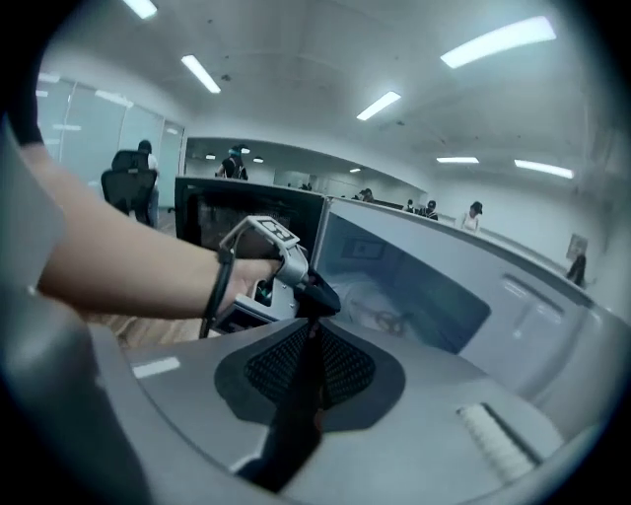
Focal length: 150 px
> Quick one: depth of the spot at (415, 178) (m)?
Roughly 4.432 m.
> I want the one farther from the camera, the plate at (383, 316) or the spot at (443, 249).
The plate at (383, 316).
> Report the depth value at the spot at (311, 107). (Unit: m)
Roughly 3.080 m.
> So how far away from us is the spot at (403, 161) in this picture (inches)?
Roughly 162.4 in.
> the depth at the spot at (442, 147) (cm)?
Roughly 328.4 cm.
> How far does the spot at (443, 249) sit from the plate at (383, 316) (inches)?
Roughly 10.3 in.
